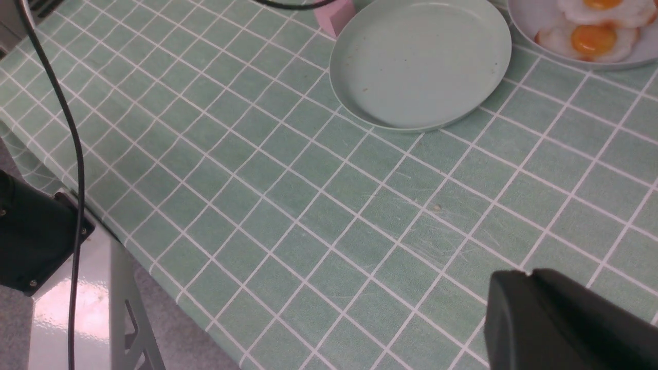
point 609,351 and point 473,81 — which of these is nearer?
point 609,351

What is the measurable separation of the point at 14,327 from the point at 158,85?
144.5cm

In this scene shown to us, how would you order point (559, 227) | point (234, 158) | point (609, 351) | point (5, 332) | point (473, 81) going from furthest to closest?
1. point (5, 332)
2. point (234, 158)
3. point (473, 81)
4. point (559, 227)
5. point (609, 351)

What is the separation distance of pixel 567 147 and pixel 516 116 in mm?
56

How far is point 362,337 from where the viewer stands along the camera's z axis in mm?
400

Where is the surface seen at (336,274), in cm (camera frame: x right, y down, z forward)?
(-0.2, 7.5, 43.2)

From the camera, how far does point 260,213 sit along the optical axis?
0.484 metres

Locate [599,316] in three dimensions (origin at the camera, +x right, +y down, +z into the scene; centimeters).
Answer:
(5.0, 2.4, 8.9)

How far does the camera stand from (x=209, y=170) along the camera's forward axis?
20.80 inches

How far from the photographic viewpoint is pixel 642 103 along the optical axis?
420mm

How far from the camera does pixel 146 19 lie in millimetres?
687

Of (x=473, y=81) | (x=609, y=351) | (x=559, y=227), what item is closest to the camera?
(x=609, y=351)

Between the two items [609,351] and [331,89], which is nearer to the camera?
[609,351]

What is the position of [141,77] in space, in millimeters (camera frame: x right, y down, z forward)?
(-267, -157, 633)

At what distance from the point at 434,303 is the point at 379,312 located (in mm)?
47

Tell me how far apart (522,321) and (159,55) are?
655mm

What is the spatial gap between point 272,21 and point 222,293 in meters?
0.357

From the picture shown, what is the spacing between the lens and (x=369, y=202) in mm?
454

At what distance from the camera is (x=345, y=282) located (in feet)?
1.396

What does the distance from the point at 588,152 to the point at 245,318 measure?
0.345m

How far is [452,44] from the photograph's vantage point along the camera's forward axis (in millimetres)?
504

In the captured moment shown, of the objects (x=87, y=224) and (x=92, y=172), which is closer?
(x=87, y=224)

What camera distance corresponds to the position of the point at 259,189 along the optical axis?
1.633 ft
